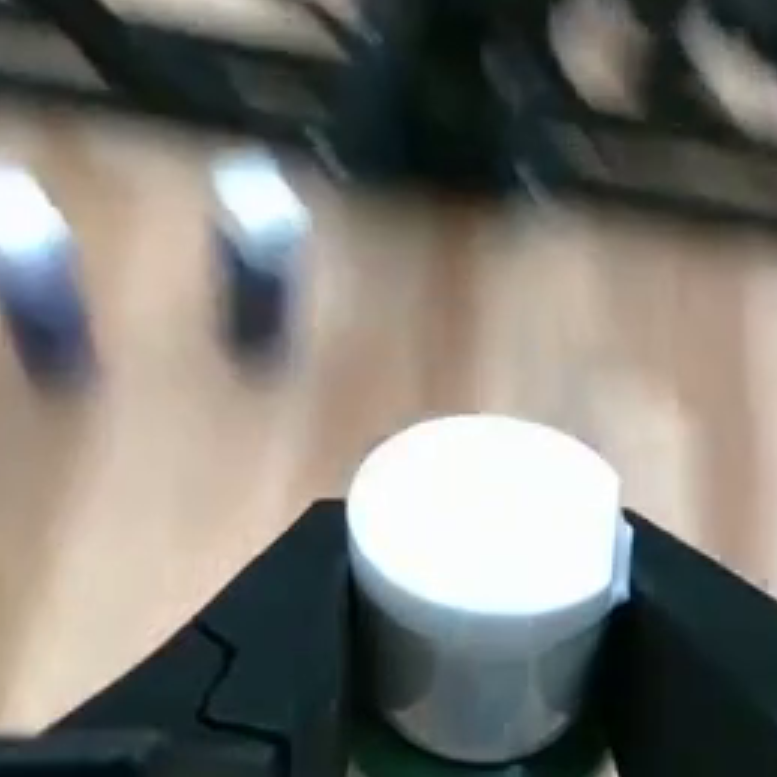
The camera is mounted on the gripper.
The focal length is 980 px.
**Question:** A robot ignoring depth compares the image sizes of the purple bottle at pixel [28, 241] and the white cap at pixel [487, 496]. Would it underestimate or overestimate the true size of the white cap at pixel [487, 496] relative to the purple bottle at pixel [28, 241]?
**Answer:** overestimate

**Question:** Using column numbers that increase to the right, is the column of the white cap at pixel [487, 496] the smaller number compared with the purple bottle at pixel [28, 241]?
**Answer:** no

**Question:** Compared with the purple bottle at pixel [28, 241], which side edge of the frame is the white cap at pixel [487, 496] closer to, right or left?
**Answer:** right

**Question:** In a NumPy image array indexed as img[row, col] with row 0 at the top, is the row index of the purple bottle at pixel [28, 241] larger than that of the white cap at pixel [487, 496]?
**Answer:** no

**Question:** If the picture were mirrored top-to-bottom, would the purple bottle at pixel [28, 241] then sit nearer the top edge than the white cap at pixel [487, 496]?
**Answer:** no

